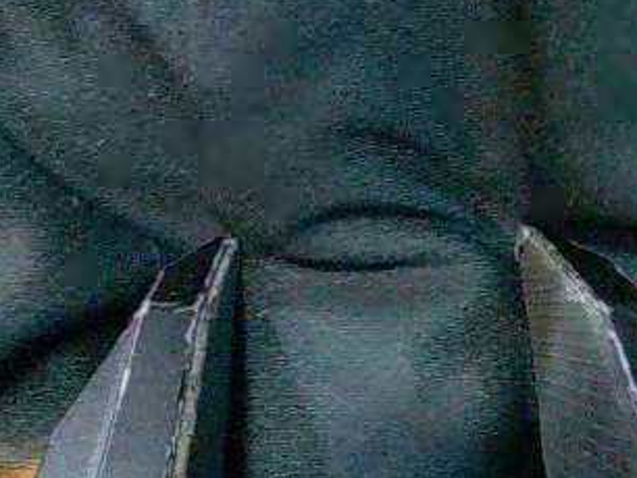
<question>Check whether the distance from the camera to the point at (211, 429) exceeds 18cm.</question>
<answer>No.</answer>
<question>how far away is the point at (286, 393) from the camera in this shot
Answer in cm. Digits only.</question>
<answer>10.1</answer>
<question>Farther one, the point at (596, 109) or the point at (63, 464)?</question>
<answer>point at (596, 109)</answer>
<question>Where along the depth axis is the point at (192, 86), counting from the camera? Answer in cm. Digits only.</question>
<answer>10.5</answer>
<question>Checking: how far is the point at (190, 84) from my camera right now? Answer in cm. Digits only.</question>
<answer>10.5</answer>
<question>Need depth of the point at (182, 148) from the camera. Answer in cm. Digits only.</question>
<answer>11.0</answer>
<question>Between the point at (182, 148) and the point at (192, 86), what's the distance? Answer in cm. Digits only.</question>
<answer>0.9</answer>
